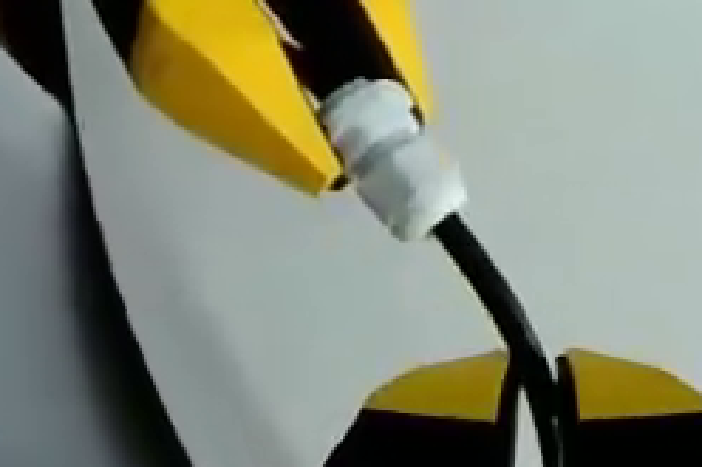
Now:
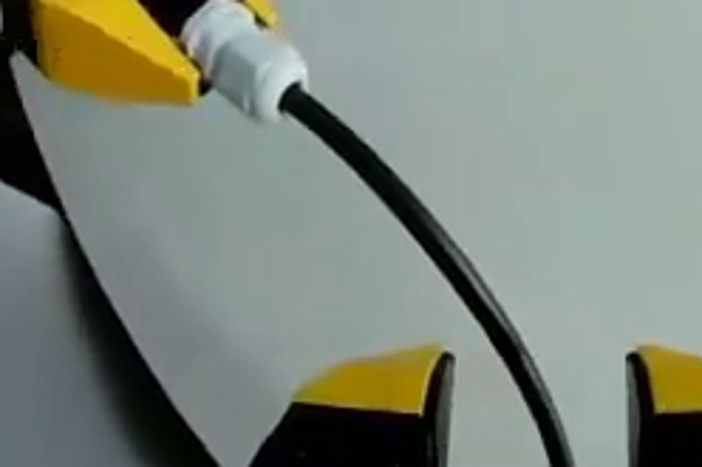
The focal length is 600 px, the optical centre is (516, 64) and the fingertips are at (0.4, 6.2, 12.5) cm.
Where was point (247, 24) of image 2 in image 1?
[407, 119]
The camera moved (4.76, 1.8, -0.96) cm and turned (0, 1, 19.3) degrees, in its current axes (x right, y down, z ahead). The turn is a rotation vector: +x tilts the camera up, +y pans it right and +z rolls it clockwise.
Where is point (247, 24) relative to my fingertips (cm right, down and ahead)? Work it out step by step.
Same point in image 1: (407, 119)
Lens distortion: too large to triangulate
Depth ≈ 13.4 cm
Right of the camera ≈ -6.5 cm
Down from the camera ≈ -1.0 cm
From the fingertips = (right, down, depth) - fingertips = (-6.5, -1.0, 13.4) - (0.4, 6.2, 12.5) = (-6.9, -7.2, 0.9) cm
Between the fingers? no
